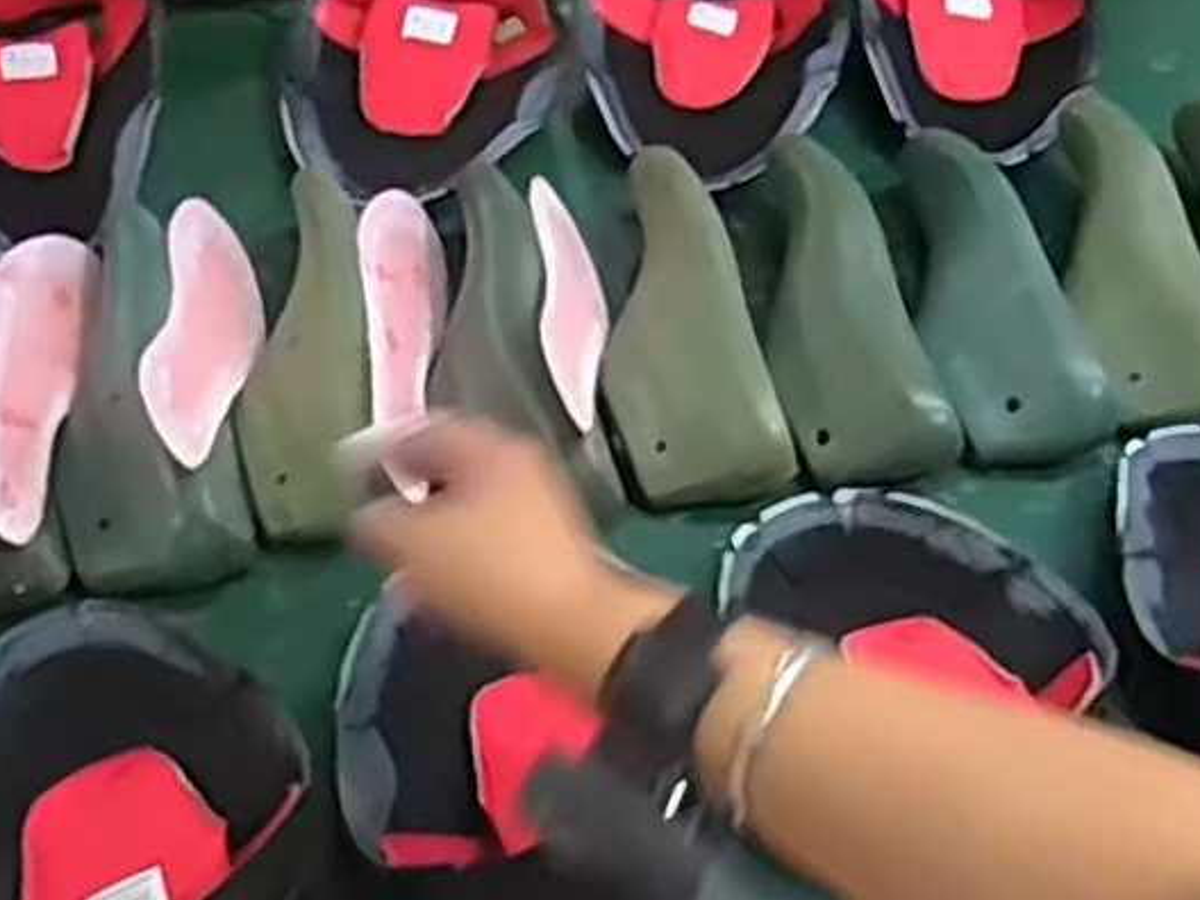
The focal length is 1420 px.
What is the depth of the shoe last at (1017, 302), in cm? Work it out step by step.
Edge pixels: (918, 132), (1056, 465)
Physical span ≈ 21.8 cm
Apparent span = √((1056 − 918)² + (465 − 132)²) = 360 px
Depth = focal length × physical span / apparent span = 1420 × 21.8 / 360 = 86.0 cm
